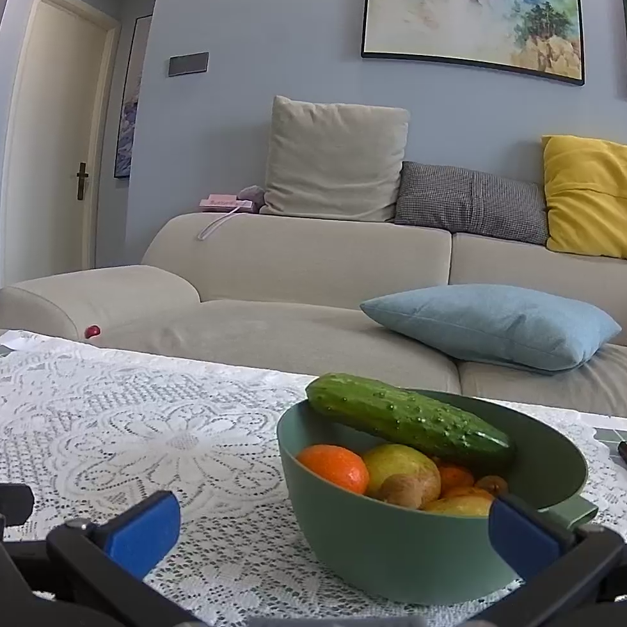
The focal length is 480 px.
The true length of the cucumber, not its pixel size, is 154 millimetres.
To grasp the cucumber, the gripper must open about 37 millimetres.
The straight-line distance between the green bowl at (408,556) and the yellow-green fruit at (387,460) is 89 millimetres.
